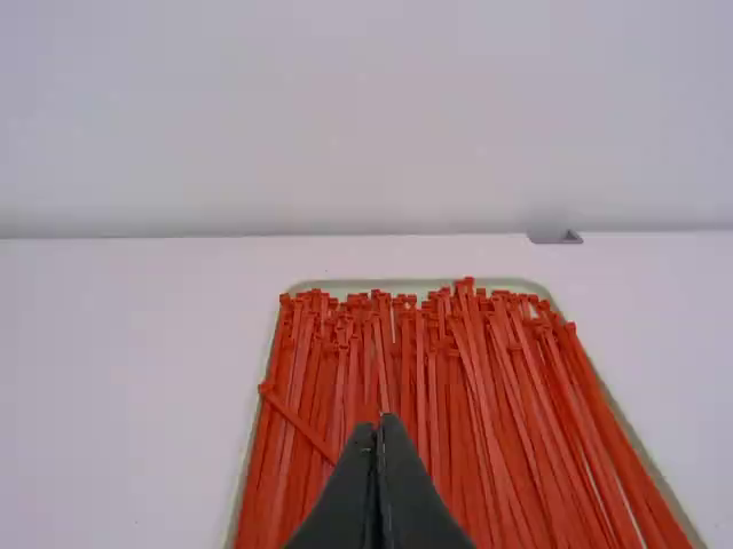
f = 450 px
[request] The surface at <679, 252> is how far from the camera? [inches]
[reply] I'd say 20.9 in.
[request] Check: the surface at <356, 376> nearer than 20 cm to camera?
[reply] No
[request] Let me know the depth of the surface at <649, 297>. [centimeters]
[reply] Its depth is about 45.2 cm.
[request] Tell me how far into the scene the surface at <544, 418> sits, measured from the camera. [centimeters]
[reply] Maybe 31.7 cm.
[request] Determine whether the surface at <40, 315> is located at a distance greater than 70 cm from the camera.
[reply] No
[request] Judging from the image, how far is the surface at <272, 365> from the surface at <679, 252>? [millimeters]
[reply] That's roughly 492 mm.
